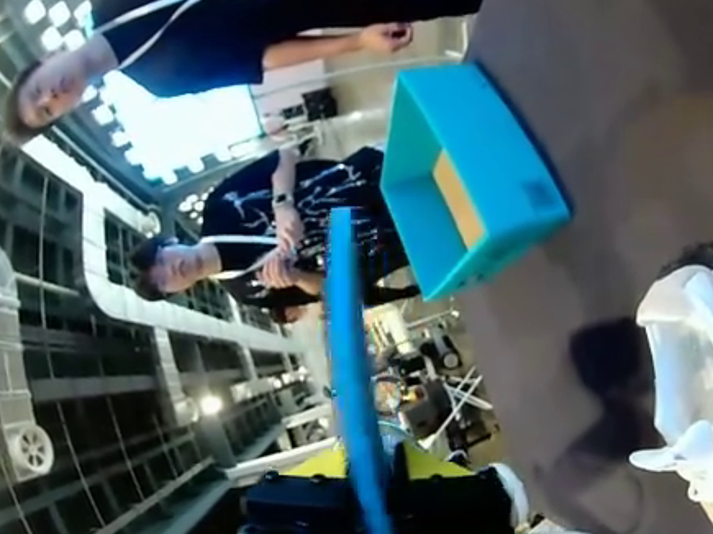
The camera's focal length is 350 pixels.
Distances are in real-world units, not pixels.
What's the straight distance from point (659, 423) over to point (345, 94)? ~530.2 centimeters
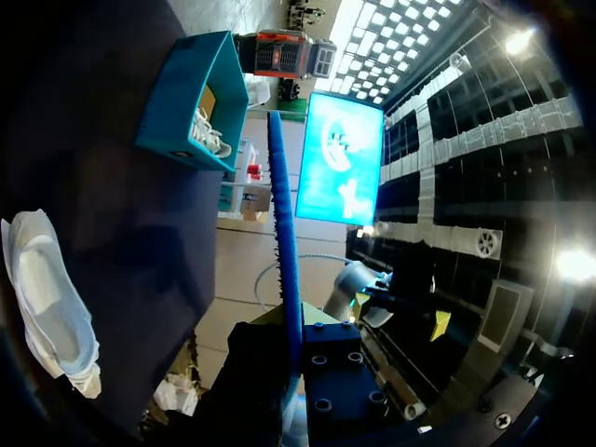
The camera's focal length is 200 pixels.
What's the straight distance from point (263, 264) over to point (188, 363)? ~184.7 centimeters
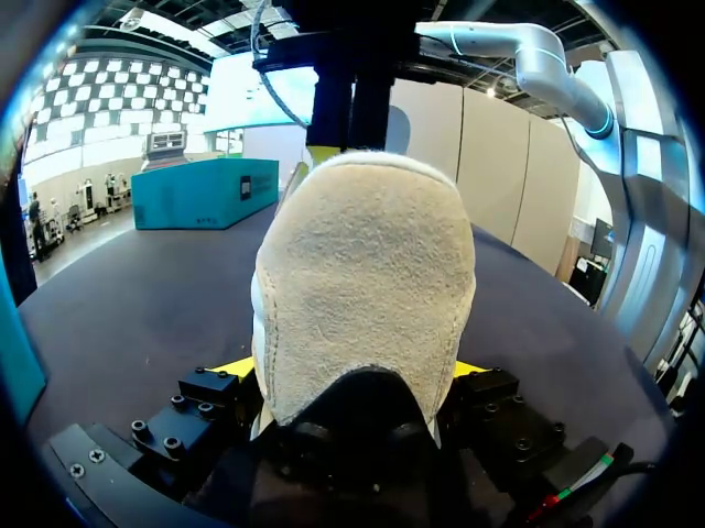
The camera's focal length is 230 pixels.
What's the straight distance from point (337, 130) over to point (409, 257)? ~10.2 centimeters
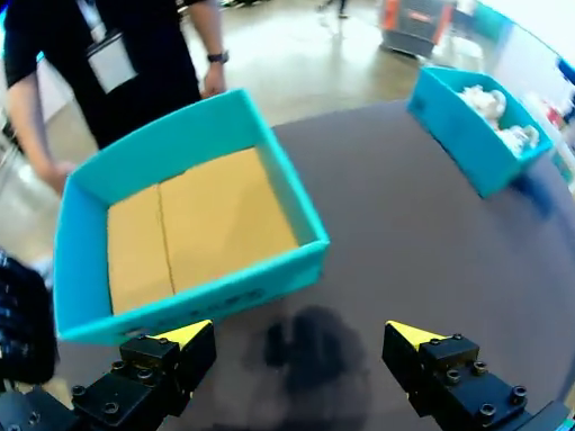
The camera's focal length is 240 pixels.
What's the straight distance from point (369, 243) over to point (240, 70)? ~253.4 centimeters
